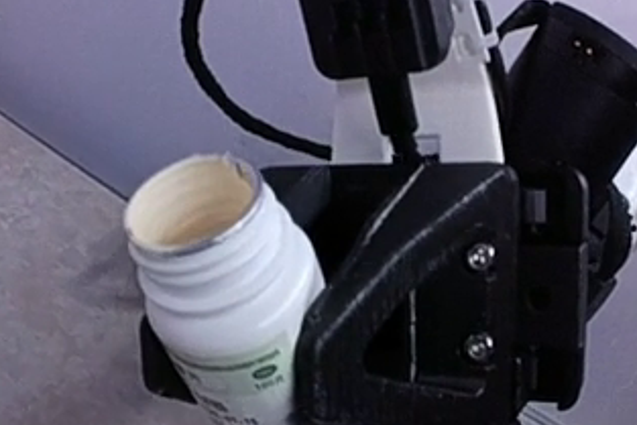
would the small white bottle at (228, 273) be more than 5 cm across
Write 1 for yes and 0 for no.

0

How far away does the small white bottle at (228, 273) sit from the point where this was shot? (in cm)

approx. 10.2 cm

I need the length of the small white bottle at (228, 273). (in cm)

approx. 4.3 cm

